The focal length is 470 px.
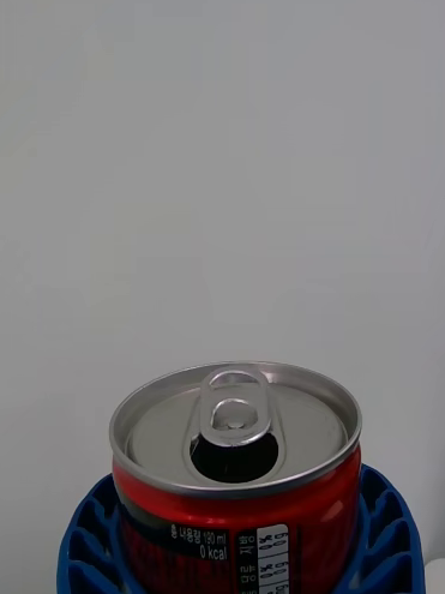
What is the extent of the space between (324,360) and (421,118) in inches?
8.59

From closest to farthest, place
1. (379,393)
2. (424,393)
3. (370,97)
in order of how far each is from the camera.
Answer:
(370,97)
(379,393)
(424,393)

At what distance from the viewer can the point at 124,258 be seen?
219mm

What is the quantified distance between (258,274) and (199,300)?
4.7cm

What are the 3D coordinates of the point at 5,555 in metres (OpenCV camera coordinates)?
(-0.091, 0.108, 0.197)

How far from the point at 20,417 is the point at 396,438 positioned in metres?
0.36

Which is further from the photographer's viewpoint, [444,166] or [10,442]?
[444,166]

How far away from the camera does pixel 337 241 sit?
332 millimetres

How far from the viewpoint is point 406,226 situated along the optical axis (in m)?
0.39

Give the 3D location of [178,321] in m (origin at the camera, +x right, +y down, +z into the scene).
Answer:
(-0.023, 0.012, 0.244)

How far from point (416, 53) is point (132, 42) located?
25.9 centimetres

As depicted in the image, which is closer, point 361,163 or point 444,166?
point 361,163

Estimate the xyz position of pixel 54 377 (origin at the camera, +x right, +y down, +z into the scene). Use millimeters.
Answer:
(-71, 34, 203)

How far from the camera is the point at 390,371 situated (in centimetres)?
41.2

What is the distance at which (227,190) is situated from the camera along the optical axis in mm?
256

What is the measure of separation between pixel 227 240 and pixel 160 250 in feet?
0.15

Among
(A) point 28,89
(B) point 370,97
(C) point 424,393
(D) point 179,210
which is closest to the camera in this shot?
(A) point 28,89

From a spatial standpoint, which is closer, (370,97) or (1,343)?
(1,343)

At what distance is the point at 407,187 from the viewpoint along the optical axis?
0.39m

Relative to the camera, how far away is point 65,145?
0.19 m

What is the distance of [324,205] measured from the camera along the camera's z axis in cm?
31.6

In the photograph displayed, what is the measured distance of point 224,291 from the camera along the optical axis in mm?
264

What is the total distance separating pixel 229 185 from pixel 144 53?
7.5cm
